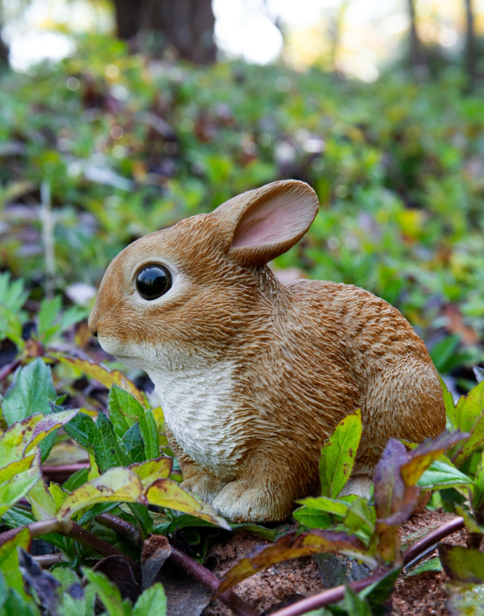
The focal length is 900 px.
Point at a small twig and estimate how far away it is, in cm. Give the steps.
Pixel: (47, 237)
Edges: (45, 182), (51, 297)
Apparent size = √((51 - 45)² + (297 - 182)²) = 115 px
Physical size ≈ 9.7 cm
Depth = focal length × physical size / apparent size = 900 × 9.7 / 115 = 75.9 cm
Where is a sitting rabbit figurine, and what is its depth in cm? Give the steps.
Pixel: (261, 355)
Edges: (136, 241), (377, 458)
Apparent size = √((377 - 136)² + (458 - 241)²) = 324 px
Physical size ≈ 14.3 cm
Depth = focal length × physical size / apparent size = 900 × 14.3 / 324 = 39.7 cm
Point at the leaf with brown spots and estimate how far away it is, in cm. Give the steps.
Pixel: (296, 551)
Edges: (226, 573), (357, 539)
Apparent size = √((357 - 226)² + (573 - 539)²) = 135 px
Physical size ≈ 5.1 cm
Depth = focal length × physical size / apparent size = 900 × 5.1 / 135 = 34.0 cm
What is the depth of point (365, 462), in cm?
40.8
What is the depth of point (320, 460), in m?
0.384
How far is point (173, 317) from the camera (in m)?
0.392
